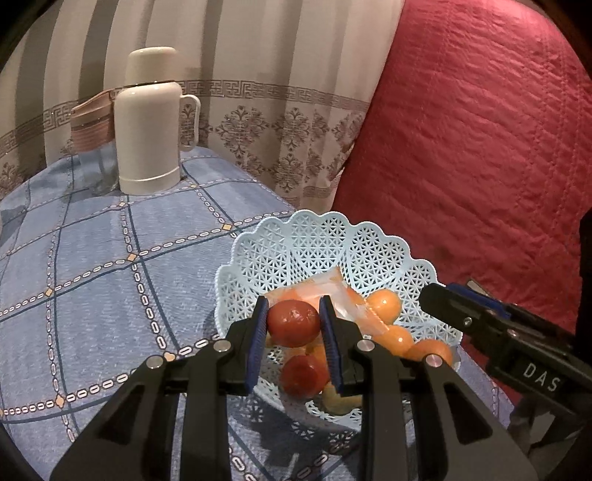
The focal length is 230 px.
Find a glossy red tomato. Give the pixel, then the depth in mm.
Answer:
[293,323], 107 mm

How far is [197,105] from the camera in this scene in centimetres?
29.4

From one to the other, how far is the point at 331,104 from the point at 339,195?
0.469 m

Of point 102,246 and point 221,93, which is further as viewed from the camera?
point 221,93

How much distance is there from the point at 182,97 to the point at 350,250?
1.115ft

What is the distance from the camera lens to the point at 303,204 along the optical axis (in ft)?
3.132

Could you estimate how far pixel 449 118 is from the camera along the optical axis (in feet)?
2.098

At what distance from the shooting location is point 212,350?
0.075 metres

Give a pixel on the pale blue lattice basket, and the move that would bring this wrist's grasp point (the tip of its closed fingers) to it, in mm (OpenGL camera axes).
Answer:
(322, 241), offset (32, 38, -120)

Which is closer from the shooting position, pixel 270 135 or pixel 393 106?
pixel 270 135

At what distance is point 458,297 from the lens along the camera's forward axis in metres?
0.101

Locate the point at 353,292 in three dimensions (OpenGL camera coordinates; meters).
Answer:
(0.050, -0.041, -0.185)

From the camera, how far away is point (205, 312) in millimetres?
187

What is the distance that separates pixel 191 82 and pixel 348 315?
2.055ft

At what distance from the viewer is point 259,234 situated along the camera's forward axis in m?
0.208

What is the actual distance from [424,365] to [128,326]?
0.213 metres

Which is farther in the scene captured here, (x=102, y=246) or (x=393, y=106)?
(x=393, y=106)

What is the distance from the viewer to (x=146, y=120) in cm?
24.6

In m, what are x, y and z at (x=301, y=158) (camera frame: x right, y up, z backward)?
(0.029, 0.299, -0.758)
